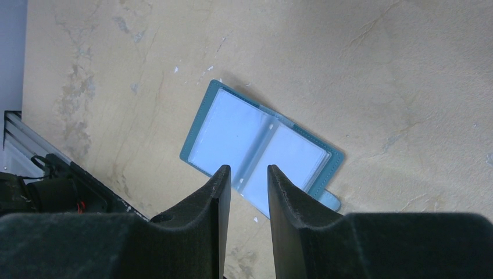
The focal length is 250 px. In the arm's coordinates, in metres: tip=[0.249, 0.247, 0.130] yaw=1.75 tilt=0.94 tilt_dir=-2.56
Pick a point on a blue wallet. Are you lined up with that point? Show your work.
Blue wallet: at (243, 136)
Where the gripper would land if lowered vertically: (303, 152)
Gap right in the image ~ -0.062 m
Gap up in the image ~ 0.014 m
Image right, in the arm's axes = (cos(yaw), sin(yaw)) = (cos(1.75), sin(1.75)) = (-0.178, 0.984)
Image up, in the arm's axes = (-sin(yaw), cos(yaw)) = (-0.984, -0.178)
Move = gap right * image right + gap up * image up = -0.062 * (-0.178, 0.984) + 0.014 * (-0.984, -0.178) = (-0.003, -0.064) m
New position = tip + move = (0.249, 0.247) + (-0.003, -0.064) = (0.246, 0.183) m
Distance to move = sqrt((-0.003)**2 + (-0.064)**2) = 0.064 m
Lined up (within 0.02 m)? 0.064 >= 0.02, so no
